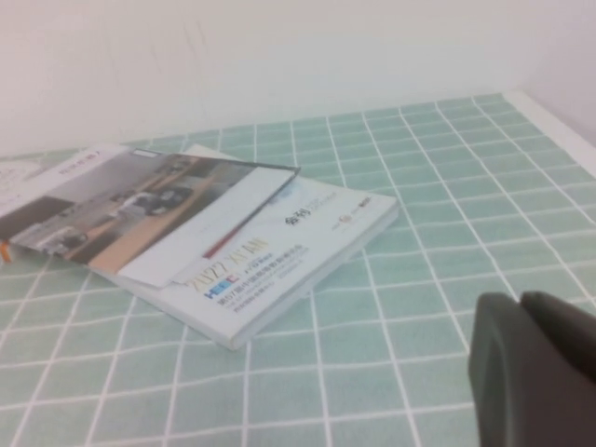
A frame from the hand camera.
Depth-wise, of the spot at pixel x=320, y=408 and the spot at pixel x=232, y=216, the nearer is the spot at pixel x=320, y=408.
Of the pair the spot at pixel x=564, y=378 and the stacked magazines seen at x=213, y=232, the one farther out is the stacked magazines seen at x=213, y=232.
In camera coordinates, the spot at pixel x=94, y=352 has a depth of 41.6 cm.
The image puts the spot at pixel x=15, y=366 at a depth of 41.5 cm.
